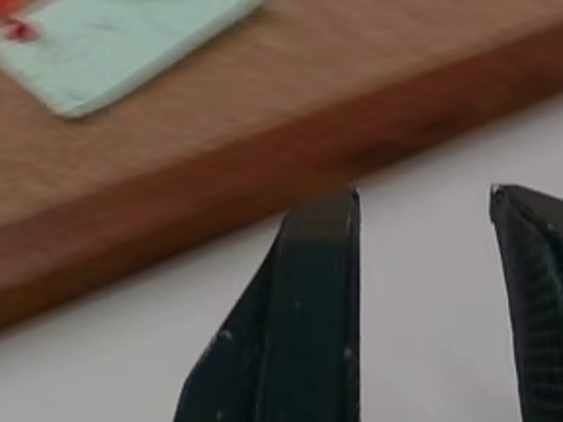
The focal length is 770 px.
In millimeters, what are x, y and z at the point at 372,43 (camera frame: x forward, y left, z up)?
(215, -26, 48)

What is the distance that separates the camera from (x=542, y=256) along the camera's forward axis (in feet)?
0.251

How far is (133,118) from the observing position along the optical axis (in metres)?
0.199

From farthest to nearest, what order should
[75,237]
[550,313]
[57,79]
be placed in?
[57,79] → [75,237] → [550,313]

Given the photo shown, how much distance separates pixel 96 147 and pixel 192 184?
2.7cm

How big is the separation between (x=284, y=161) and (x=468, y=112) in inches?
2.13

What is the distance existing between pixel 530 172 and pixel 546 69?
0.103 feet

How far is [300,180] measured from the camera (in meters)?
0.191

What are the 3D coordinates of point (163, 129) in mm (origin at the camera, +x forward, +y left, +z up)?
(197, 30, 21)

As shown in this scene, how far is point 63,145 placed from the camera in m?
0.194

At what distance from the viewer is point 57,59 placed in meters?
0.213

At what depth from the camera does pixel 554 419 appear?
7.5 centimetres

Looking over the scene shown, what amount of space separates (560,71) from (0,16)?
0.162m

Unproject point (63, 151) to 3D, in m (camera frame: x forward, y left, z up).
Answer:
(0.192, 0.053, 0.015)

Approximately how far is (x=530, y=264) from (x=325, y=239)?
0.022m

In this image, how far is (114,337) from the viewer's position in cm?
17.6

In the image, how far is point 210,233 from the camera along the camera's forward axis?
7.41 inches

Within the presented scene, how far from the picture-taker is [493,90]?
8.02 inches

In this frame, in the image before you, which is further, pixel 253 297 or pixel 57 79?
pixel 57 79

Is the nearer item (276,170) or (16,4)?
(276,170)

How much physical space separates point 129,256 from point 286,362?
0.119 meters

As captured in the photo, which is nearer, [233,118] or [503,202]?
[503,202]

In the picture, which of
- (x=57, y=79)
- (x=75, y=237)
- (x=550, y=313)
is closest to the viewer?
(x=550, y=313)
